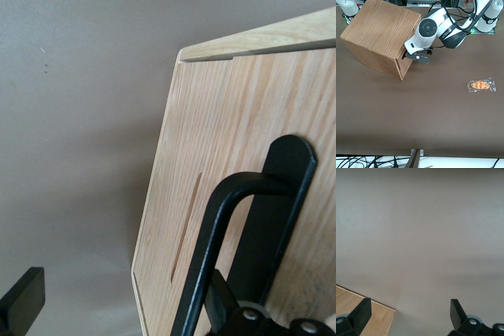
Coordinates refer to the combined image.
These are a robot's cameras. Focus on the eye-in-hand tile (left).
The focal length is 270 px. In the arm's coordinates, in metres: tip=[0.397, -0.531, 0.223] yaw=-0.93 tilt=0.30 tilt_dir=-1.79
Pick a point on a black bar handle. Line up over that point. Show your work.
Black bar handle: pixel (210, 244)
Going straight down, the gripper lands at: (100, 151)
Gap right in the picture ≈ 0.035 m
Gap up in the picture ≈ 0.035 m (measured in the arm's xy plane; from this camera angle, the point appears below the landing spot)
Picture right, in the arm's axes = (cos(yaw), sin(yaw)) = (cos(-0.93), sin(-0.93)) = (0.598, -0.802)
Picture up, in the arm's axes = (-sin(yaw), cos(yaw)) = (0.802, 0.598)
Move = gap right · picture right + gap up · picture up = 0.035 · (0.598, -0.802) + 0.035 · (0.802, 0.598) = (0.049, -0.007) m
Target = tip + move = (0.397, -0.531) + (0.049, -0.007) = (0.446, -0.538) m
Distance to move = √(0.049² + (-0.007)²) = 0.049 m
Lined up before moving (within 0.02 m)? 0.049 ≥ 0.02, so no
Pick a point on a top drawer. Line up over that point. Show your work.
Top drawer: pixel (246, 175)
Going straight down, the gripper lands at: (100, 151)
Gap right in the picture ≈ 0.053 m
Gap up in the picture ≈ 0.063 m (measured in the arm's xy plane; from this camera angle, the point appears below the landing spot)
Picture right, in the arm's axes = (cos(yaw), sin(yaw)) = (cos(-0.93), sin(-0.93)) = (0.598, -0.802)
Picture up, in the arm's axes = (-sin(yaw), cos(yaw)) = (0.802, 0.598)
Move = gap right · picture right + gap up · picture up = 0.053 · (0.598, -0.802) + 0.063 · (0.802, 0.598) = (0.082, -0.005) m
Target = tip + move = (0.397, -0.531) + (0.082, -0.005) = (0.479, -0.536) m
Distance to move = √(0.082² + (-0.005)²) = 0.082 m
Lined up before moving (within 0.02 m)? 0.082 ≥ 0.02, so no
